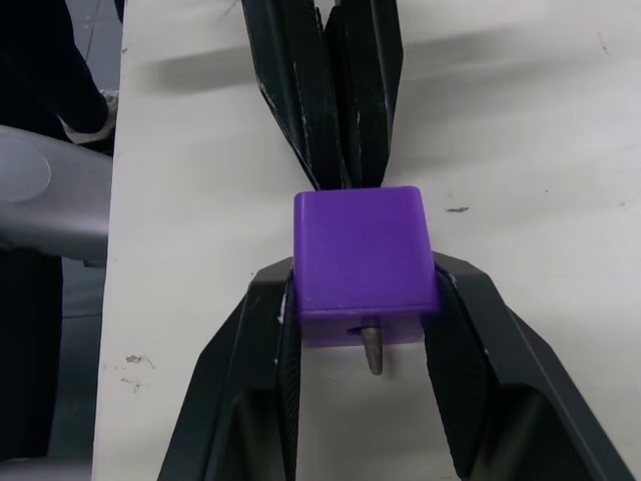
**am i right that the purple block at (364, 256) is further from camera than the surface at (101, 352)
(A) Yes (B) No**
B

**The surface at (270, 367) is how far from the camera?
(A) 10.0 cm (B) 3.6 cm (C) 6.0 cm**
C

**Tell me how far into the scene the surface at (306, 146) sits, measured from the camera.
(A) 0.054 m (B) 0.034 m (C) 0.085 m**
C

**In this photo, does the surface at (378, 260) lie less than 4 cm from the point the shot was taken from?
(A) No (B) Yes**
A

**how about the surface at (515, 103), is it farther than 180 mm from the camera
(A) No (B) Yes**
A

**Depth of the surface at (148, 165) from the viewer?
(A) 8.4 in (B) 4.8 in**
B

